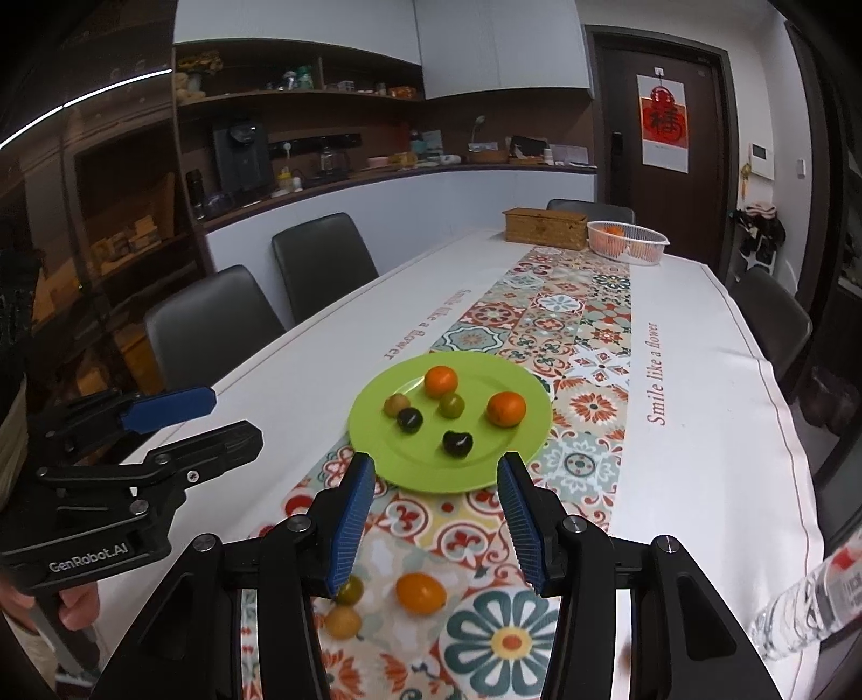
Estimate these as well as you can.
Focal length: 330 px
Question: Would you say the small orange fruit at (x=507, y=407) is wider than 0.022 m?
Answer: Yes.

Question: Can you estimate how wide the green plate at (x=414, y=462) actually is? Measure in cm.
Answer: 21 cm or so.

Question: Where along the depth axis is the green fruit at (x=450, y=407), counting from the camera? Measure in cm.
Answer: About 35 cm.

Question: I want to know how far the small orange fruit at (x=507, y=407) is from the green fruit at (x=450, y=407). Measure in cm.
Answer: The distance is about 6 cm.

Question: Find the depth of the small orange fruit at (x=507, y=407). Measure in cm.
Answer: Estimated at 32 cm.

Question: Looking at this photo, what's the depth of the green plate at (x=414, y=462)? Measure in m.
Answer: About 0.31 m.

